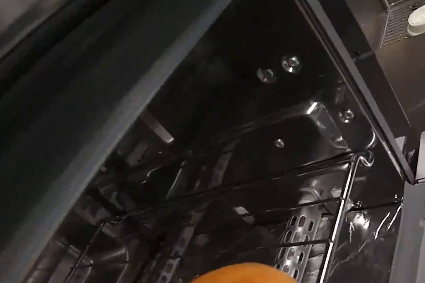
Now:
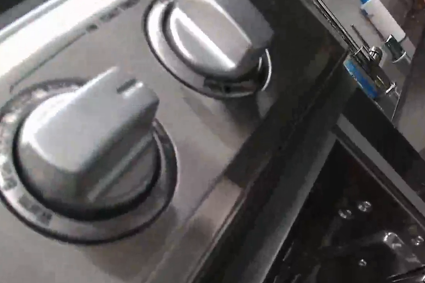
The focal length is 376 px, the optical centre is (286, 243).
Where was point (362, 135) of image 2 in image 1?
out of view
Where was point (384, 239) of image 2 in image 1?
[308, 111]
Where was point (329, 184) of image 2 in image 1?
[251, 30]
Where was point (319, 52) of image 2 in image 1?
out of view
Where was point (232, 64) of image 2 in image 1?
out of view
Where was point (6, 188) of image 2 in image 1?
out of view
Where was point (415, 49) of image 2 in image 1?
out of view
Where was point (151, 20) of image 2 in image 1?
out of view
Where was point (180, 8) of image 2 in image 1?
out of view
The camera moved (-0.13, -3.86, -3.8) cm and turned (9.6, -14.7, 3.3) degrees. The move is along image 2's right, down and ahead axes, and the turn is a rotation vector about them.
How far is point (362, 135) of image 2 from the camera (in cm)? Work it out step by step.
Same point in image 1: out of view, so can't triangulate
Depth by eye ≈ 21.6 cm
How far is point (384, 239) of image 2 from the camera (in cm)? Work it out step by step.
Same point in image 1: (308, 111)
Lens distortion: small
With the camera's turn undone = (308, 111) rotated by (-9.6, 14.7, -3.3) degrees = (399, 171)
Parallax in y = 171 - 239 = -68 px
Pixels from centre = 171 - 243 = -72 px
Depth = (focal length × move down - pixels from centre × move ahead) / parallax = (376 × (-3.86) - (-72) × (-3.8)) / (-68) = (-1451.36 - 273.6) / (-68) = -1724.96 / (-68) = 25.4 cm
